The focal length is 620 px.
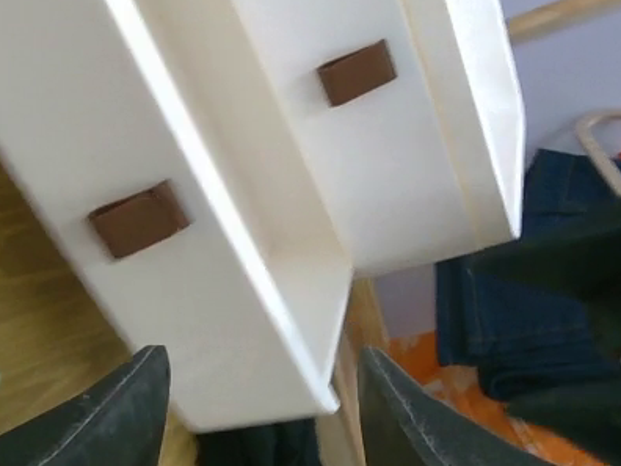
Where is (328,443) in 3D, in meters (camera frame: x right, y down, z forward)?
(0.019, 0.218, 0.624)

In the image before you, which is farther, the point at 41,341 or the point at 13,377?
the point at 41,341

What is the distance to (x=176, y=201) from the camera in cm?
24.4

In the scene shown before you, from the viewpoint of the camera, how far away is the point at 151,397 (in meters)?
0.12

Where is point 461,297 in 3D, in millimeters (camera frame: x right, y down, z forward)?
(158, 68, 645)

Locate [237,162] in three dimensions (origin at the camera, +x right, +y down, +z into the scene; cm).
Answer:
(-4.2, -4.0, 35.7)

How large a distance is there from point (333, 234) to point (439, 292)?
1.064 ft

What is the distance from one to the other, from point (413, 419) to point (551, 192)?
0.68 metres

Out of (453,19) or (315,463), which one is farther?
(315,463)

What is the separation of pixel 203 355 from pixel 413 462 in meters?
0.21

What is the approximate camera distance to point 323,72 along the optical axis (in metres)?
0.31

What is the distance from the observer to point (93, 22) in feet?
0.72

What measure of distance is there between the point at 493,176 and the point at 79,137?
216 mm

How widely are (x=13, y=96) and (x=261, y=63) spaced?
0.428ft

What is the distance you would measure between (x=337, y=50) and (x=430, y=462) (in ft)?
0.88

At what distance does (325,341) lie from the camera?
12.58 inches

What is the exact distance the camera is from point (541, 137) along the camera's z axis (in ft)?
2.64

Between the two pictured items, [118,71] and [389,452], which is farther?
[118,71]

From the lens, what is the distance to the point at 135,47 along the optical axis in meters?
0.22

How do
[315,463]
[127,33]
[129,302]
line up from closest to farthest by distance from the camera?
[127,33]
[129,302]
[315,463]

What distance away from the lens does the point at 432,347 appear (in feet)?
2.54

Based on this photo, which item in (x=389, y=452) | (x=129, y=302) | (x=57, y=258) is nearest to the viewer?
(x=389, y=452)

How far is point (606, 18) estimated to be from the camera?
2.445ft
